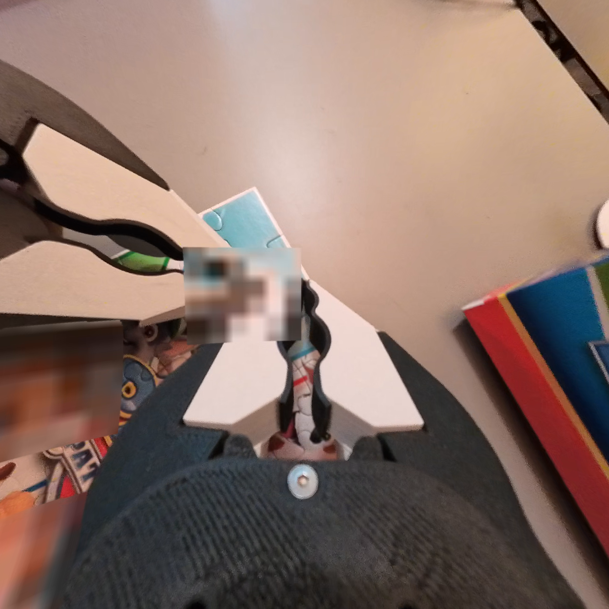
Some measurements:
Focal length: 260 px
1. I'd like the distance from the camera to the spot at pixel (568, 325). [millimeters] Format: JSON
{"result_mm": 104}
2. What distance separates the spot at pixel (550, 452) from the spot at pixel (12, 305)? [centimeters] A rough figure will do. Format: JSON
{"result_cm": 23}
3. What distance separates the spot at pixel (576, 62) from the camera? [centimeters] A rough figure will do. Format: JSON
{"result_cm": 20}
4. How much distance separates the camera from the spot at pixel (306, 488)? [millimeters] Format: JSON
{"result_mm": 53}
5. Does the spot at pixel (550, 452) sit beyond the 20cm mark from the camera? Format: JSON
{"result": false}
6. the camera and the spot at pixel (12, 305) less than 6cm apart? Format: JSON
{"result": false}
